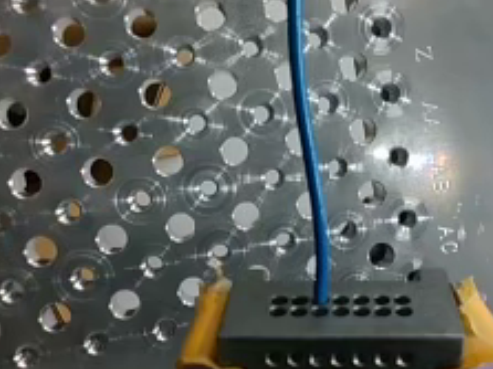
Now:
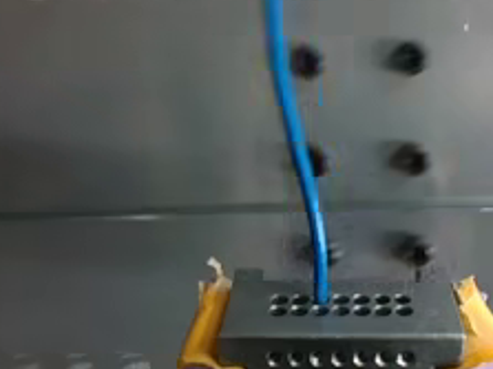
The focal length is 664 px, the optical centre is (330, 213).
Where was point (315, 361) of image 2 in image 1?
moved
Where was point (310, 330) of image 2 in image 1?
moved
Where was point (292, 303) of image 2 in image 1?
on the gripper
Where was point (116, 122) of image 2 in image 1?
out of view
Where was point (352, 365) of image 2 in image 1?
moved
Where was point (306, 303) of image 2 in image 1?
on the gripper
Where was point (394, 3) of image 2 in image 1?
out of view
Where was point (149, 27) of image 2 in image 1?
out of view
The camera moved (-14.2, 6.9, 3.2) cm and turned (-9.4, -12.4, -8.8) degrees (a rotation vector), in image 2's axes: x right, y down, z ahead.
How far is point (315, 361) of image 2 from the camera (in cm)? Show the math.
Same point in image 1: it moved, so can't triangulate
Depth by eye ≈ 11.4 cm
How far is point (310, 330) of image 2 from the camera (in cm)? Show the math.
Same point in image 1: it moved, so can't triangulate
Depth by eye ≈ 11.3 cm
